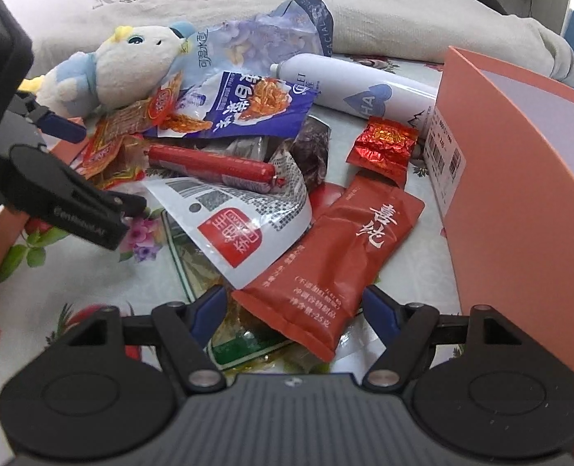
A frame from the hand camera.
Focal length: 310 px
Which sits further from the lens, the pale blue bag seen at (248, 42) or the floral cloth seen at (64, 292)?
The pale blue bag is the farther one.
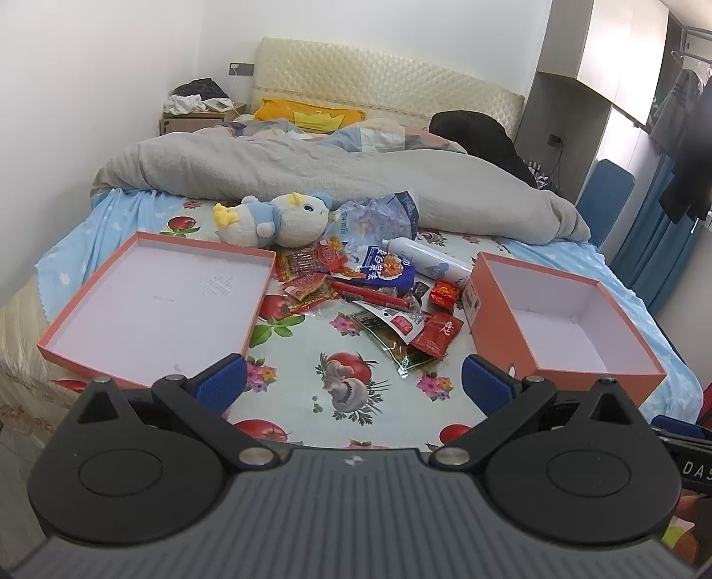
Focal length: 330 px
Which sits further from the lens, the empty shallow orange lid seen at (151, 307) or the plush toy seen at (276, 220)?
The plush toy is the farther one.
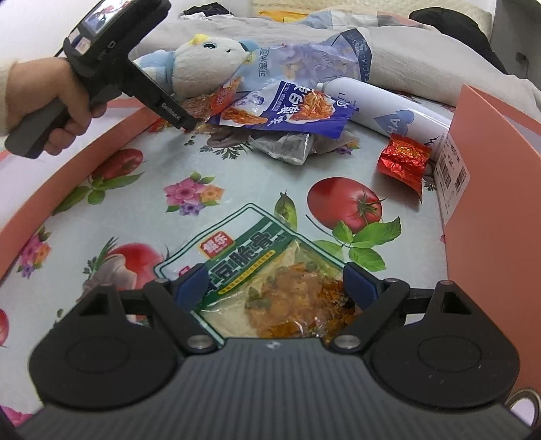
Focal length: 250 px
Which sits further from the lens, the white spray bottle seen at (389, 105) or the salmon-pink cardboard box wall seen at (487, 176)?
The white spray bottle is the farther one.
